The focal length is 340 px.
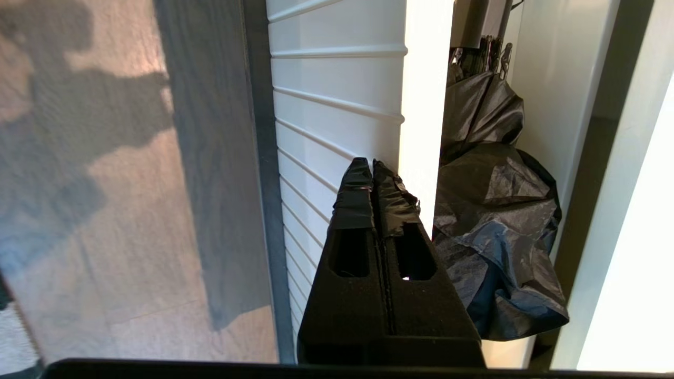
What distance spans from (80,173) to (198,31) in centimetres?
23.2

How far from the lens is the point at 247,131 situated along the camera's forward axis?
0.50m

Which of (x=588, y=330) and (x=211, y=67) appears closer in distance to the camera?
(x=588, y=330)

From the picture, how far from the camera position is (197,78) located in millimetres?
444

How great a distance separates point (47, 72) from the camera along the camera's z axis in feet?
1.23

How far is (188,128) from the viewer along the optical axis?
0.46 m

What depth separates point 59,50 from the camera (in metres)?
0.37

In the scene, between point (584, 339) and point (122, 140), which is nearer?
point (584, 339)

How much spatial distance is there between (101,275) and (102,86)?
25.5 centimetres

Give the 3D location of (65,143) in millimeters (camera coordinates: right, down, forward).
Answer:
(-329, -56, 402)

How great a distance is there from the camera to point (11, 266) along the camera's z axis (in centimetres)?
41.5

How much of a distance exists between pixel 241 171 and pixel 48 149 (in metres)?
0.23

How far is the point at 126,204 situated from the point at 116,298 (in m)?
0.15

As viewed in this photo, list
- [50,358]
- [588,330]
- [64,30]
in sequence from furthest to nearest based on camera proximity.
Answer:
[50,358], [64,30], [588,330]

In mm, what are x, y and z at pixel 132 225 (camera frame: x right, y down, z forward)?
(-286, 48, 465)

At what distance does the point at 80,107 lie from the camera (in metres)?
0.40

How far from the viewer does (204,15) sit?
1.392ft

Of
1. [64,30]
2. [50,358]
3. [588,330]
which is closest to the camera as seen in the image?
[588,330]

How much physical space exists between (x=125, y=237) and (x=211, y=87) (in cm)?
24.0

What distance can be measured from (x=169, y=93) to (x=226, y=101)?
2.79 inches

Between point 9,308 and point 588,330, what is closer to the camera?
point 588,330

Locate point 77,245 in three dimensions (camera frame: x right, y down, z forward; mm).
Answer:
(-345, 72, 441)

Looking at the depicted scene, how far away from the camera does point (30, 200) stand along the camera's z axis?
40.4 centimetres
